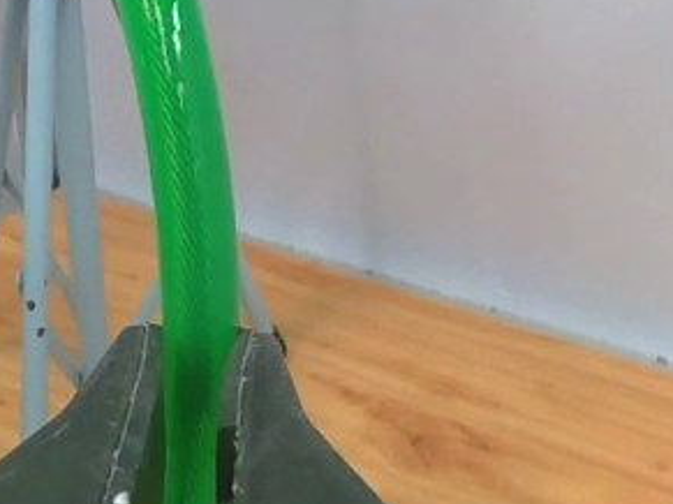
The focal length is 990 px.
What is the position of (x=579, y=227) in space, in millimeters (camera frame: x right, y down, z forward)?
(168, -17, 721)

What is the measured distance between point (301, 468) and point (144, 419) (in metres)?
0.021

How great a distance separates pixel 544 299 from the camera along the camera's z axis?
0.756 metres

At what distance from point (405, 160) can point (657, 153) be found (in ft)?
0.592

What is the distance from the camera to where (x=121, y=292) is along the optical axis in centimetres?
75.4

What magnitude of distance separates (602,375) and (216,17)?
398 mm

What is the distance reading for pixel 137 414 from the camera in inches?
4.11

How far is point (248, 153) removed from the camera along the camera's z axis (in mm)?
829

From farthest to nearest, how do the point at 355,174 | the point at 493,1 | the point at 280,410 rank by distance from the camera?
the point at 355,174, the point at 493,1, the point at 280,410

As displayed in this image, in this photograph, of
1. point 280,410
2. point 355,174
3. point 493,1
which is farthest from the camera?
point 355,174

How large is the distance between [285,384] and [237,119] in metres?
0.722

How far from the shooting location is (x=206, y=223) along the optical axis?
0.129 metres

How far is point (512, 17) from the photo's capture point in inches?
26.76

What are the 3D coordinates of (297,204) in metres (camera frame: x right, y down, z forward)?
(-0.035, -0.040, 0.828)

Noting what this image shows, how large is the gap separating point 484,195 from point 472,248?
0.046 metres

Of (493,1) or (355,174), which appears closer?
(493,1)

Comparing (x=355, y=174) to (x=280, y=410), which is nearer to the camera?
(x=280, y=410)

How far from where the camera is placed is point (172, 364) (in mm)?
124

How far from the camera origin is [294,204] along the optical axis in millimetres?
830

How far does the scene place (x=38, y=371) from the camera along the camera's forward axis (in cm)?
48.8

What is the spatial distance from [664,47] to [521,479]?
0.925ft

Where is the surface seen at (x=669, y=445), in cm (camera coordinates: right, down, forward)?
(20.1, 11.8, 63.4)
